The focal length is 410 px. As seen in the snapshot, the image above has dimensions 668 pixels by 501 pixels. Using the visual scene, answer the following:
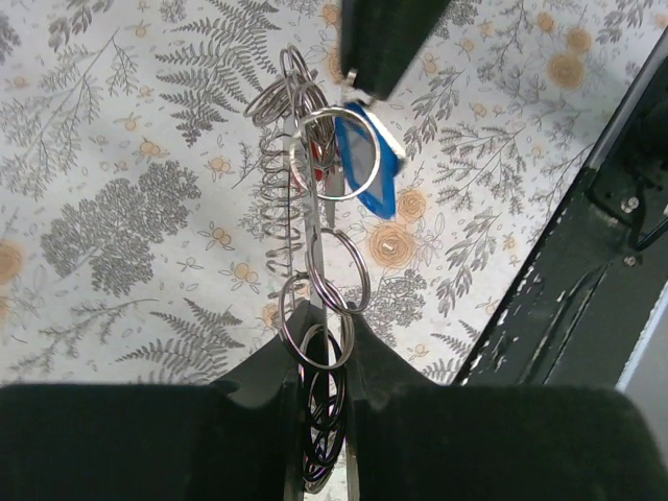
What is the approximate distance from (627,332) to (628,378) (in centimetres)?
4.1

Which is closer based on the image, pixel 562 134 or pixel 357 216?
pixel 357 216

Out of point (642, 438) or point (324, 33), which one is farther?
point (324, 33)

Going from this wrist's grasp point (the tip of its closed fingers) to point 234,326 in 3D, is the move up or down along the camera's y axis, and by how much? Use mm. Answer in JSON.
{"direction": "down", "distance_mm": 38}

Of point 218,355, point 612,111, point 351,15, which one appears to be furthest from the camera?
point 612,111

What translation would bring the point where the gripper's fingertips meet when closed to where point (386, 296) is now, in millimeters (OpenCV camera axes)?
(46, 16, 197)

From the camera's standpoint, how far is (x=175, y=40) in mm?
358

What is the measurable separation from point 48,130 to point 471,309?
386mm

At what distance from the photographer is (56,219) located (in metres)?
0.321

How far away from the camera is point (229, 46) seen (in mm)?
364

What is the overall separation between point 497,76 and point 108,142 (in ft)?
1.190

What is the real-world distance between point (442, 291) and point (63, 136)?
344mm

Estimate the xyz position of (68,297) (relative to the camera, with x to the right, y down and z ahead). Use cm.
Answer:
(-20.9, 3.3, 31.3)

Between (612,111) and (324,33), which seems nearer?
(324,33)

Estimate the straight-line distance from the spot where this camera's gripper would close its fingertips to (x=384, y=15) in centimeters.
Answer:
9.7

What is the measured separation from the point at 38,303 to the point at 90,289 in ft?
0.127

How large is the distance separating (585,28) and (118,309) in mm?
523

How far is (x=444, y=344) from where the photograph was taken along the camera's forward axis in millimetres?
346

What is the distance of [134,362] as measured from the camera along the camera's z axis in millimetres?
312

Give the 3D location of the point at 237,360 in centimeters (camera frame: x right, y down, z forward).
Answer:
(-7.9, 8.3, 32.2)

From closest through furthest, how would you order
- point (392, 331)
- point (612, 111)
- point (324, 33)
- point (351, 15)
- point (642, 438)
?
point (642, 438), point (351, 15), point (392, 331), point (324, 33), point (612, 111)

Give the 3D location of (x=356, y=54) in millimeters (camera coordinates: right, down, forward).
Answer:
(4, -45, 89)

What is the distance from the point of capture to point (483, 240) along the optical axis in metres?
0.366

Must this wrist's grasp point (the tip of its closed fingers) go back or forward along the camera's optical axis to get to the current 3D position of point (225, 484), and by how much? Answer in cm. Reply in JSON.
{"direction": "back", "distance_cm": 10.6}

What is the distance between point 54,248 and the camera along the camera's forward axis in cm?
31.7

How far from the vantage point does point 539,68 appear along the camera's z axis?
403 mm

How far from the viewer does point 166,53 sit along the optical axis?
1.165ft
